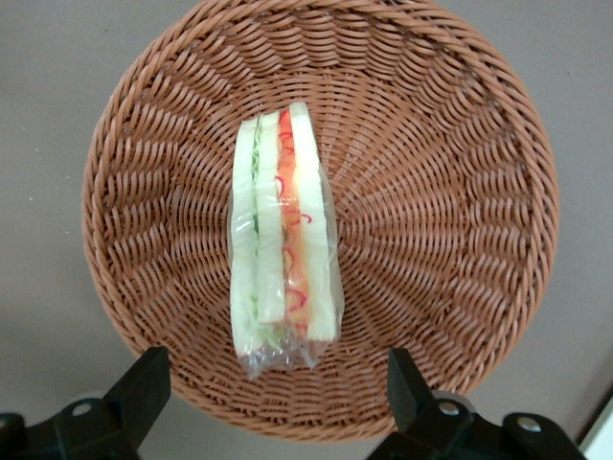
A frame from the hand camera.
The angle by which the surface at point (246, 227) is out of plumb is 56°.
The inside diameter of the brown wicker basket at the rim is 10.9 inches.
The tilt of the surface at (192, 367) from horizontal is 60°.
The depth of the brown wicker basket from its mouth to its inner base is 1.8 inches.
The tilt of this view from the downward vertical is 12°.
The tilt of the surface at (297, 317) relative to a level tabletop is 27°.
